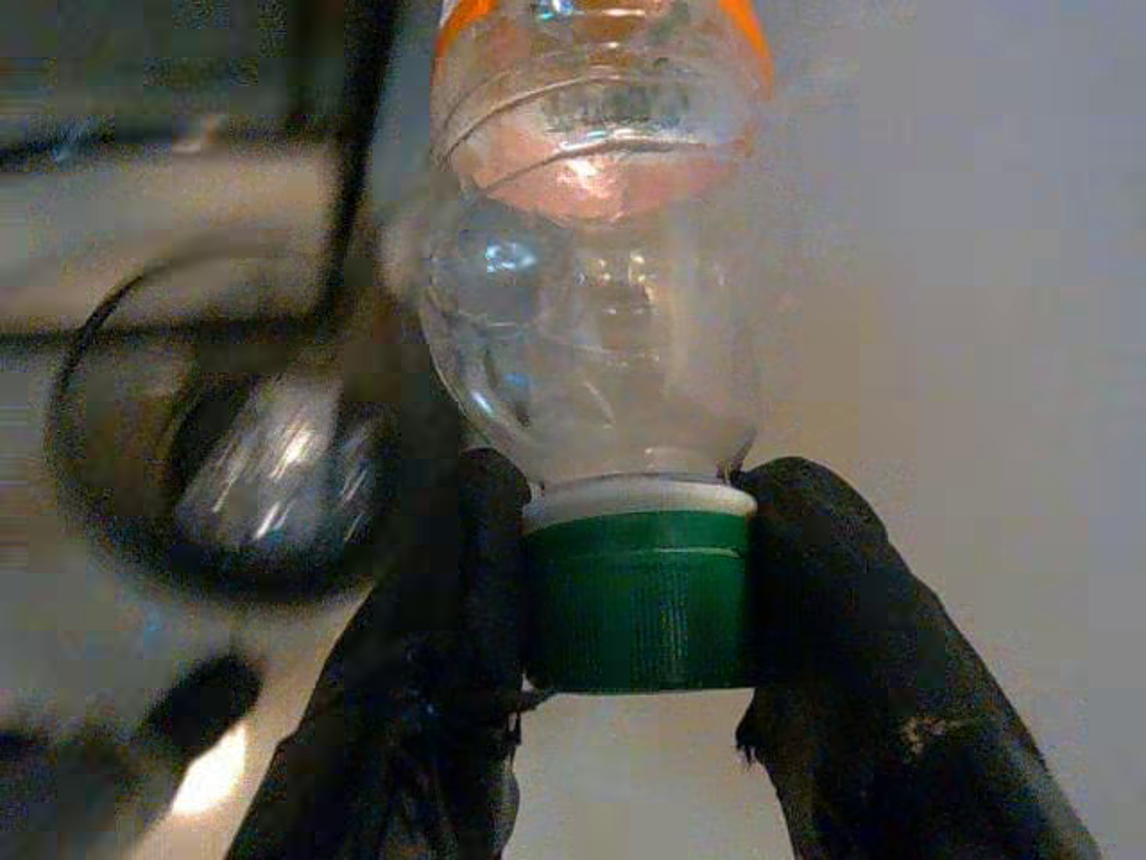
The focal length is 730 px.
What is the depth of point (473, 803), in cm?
6.7
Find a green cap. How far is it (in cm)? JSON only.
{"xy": [638, 592], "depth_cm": 7.5}
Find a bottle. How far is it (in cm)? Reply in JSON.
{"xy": [591, 264], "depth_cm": 9.6}
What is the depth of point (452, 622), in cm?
6.6
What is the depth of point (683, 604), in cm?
7.5
